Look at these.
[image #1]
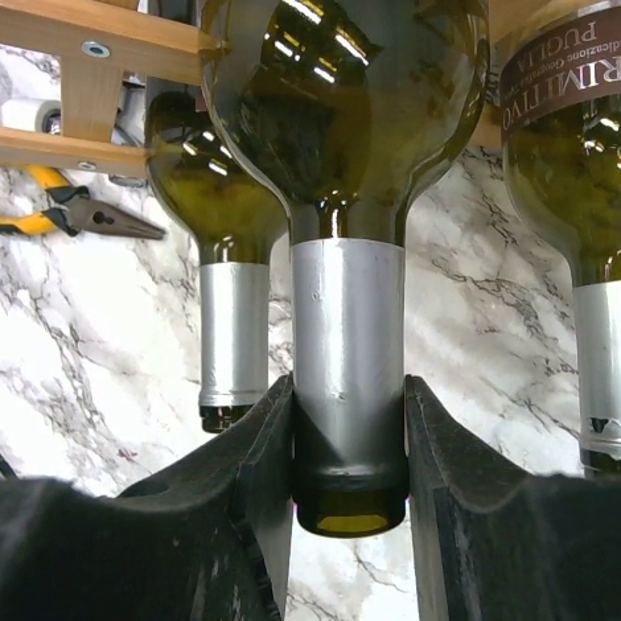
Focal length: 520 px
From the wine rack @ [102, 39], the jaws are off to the right as seen in the photo.
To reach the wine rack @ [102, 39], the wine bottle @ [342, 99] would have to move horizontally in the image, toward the left.
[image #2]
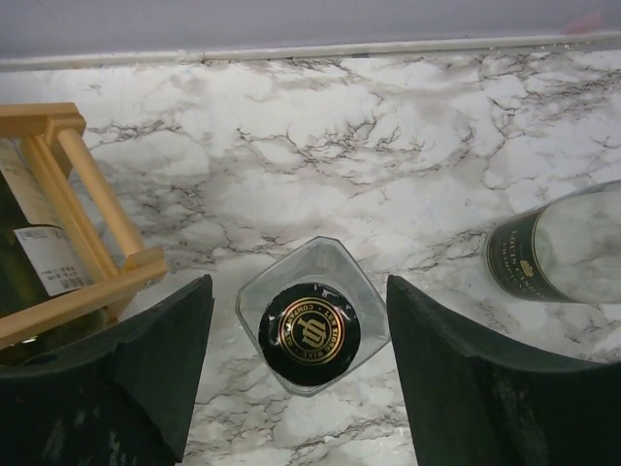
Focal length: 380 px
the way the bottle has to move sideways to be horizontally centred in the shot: left.
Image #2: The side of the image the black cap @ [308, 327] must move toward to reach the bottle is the right.
